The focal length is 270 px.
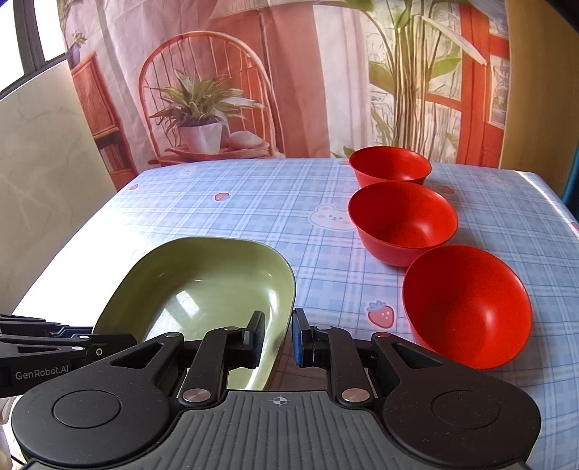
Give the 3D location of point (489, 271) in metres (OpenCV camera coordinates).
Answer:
(0.192, 0.017, 0.192)

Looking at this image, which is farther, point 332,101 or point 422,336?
point 332,101

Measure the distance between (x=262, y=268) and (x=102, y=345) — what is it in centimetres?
13.0

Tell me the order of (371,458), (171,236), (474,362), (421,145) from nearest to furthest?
(371,458)
(474,362)
(171,236)
(421,145)

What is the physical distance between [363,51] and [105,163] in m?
0.975

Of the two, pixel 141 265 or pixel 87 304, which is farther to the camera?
pixel 87 304

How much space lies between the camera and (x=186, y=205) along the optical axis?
44.1 centimetres

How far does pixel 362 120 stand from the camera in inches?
20.08

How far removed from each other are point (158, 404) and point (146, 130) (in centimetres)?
87.1

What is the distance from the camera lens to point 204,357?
0.074 meters

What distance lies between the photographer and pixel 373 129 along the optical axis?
0.516 m

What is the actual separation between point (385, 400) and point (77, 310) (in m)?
0.396

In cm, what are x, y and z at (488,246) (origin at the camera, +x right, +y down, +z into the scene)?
(26.1, -0.8, 26.3)

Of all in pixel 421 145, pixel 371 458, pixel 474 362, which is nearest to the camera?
pixel 371 458

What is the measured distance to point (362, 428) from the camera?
1.78 inches

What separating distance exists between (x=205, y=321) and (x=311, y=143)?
532 mm

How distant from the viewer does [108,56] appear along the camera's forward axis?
534 millimetres

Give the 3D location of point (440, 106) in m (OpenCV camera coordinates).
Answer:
(0.324, -0.294, 0.412)

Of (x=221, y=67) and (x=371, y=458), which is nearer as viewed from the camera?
(x=371, y=458)

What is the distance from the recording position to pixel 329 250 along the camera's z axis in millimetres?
307

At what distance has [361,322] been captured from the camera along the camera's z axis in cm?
23.4

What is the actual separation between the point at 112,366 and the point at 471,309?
0.270 m

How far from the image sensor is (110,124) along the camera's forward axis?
72.7cm
